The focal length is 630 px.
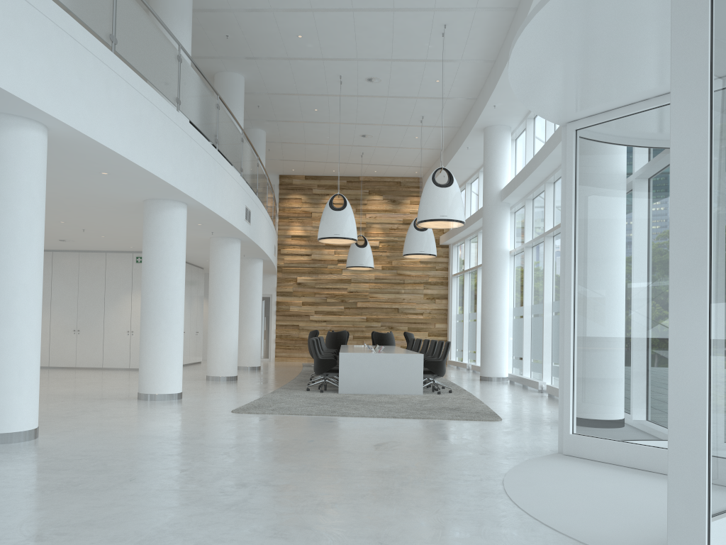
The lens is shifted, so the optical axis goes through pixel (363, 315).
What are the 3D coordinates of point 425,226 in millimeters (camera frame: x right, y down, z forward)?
(1152, -1657, 11671)

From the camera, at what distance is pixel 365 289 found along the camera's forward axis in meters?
22.5

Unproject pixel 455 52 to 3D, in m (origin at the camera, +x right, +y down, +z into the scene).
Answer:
(1.84, -5.24, 12.52)

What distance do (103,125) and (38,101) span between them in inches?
43.9

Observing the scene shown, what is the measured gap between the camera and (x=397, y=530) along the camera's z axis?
354cm

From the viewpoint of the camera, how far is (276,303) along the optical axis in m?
22.5

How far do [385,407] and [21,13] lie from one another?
6365 millimetres

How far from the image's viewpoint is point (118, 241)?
14.6 metres

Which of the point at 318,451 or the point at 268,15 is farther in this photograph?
the point at 268,15

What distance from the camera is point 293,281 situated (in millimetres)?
22546

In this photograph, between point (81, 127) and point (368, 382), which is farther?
point (368, 382)

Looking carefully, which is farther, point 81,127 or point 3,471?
point 81,127

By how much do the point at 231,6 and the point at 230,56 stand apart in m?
2.06

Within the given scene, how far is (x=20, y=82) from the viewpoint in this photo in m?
5.52

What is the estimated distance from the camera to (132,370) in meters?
16.2

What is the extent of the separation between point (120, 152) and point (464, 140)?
11.0 meters

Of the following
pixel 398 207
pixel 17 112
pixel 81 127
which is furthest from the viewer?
pixel 398 207

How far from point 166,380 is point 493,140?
9.74 m

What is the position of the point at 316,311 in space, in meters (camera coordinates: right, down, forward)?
(-1.66, -0.15, 22.50)

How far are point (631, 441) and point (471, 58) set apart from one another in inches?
382

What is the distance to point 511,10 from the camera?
10851mm

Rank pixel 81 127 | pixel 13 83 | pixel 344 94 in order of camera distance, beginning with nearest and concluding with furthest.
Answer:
pixel 13 83
pixel 81 127
pixel 344 94

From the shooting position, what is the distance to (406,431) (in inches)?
279
